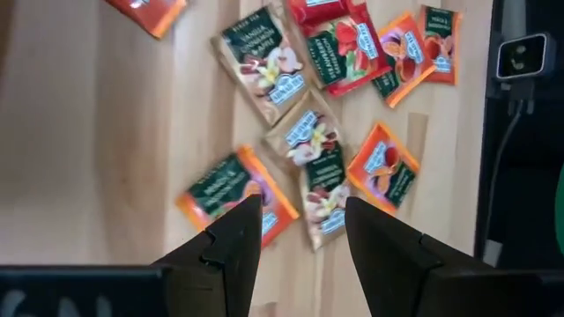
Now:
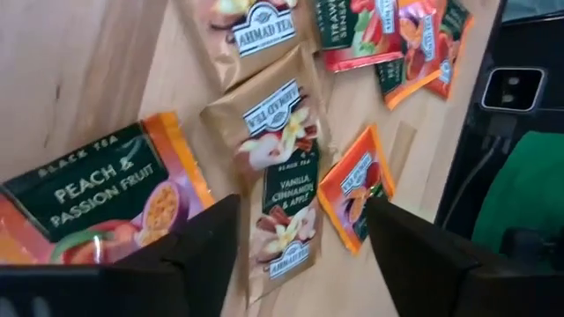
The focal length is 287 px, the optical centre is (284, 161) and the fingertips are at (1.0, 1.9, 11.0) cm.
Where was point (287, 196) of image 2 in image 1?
[323, 179]
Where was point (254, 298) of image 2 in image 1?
[316, 247]
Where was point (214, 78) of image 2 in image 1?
[264, 122]
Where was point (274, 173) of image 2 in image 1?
[311, 166]
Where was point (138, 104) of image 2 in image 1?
[231, 143]
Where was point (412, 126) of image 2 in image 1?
[423, 113]
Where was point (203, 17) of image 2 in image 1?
[252, 92]
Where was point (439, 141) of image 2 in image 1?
[458, 117]
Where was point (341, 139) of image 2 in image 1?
[357, 136]
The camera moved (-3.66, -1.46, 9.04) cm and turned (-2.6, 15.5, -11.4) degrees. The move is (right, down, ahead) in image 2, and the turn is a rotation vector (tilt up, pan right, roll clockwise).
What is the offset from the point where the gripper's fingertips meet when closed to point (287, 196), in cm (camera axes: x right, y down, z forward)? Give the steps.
In image 1: (323, 179)
Lens distortion: small
With the camera's turn undone = (323, 179) rotated by (2.6, -15.5, 11.4) degrees = (242, 166)
Shift in x = 242 − 287 = -45 px
Pixels from centre = 242 − 284 = -42 px
Depth = (focal length × move right − pixels from centre × move ahead) / shift = (287 × (-3.66) − (-42) × 9.04) / (-45) = (-1050.42 − (-379.68)) / (-45) = -670.74 / (-45) = 14.9 cm
Right of the camera = (x − centre x) × depth / focal length = (287 − 284) × 14.9 / 287 = 0.2 cm
Down from the camera = (y − centre y) × depth / focal length = (196 − 161) × 14.9 / 287 = 1.8 cm
From the fingertips = (right, down, depth) − fingertips = (0.2, 1.8, 14.9) − (1.0, 1.9, 11.0) = (-0.8, -0.1, 3.9) cm
If I closed now, would that point be between the fingertips? no
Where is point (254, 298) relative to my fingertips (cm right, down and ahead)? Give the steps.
In image 1: (316, 247)
Lens distortion: small
With the camera's turn undone = (316, 247) rotated by (2.6, -15.5, 11.4) degrees = (222, 231)
Shift in y = 231 − 298 = -67 px
Pixels from centre = 231 − 161 = 70 px
Depth = (focal length × move down − pixels from centre × move ahead) / shift = (287 × (-1.46) − 70 × 9.04) / (-67) = (-419.02 − 632.8) / (-67) = -1051.82 / (-67) = 15.7 cm
Right of the camera = (x − centre x) × depth / focal length = (254 − 284) × 15.7 / 287 = -1.6 cm
Down from the camera = (y − centre y) × depth / focal length = (298 − 161) × 15.7 / 287 = 7.5 cm
From the fingertips = (right, down, depth) − fingertips = (-1.6, 7.5, 15.7) − (1.0, 1.9, 11.0) = (-2.6, 5.6, 4.7) cm
If I closed now, would that point be between the fingertips? no
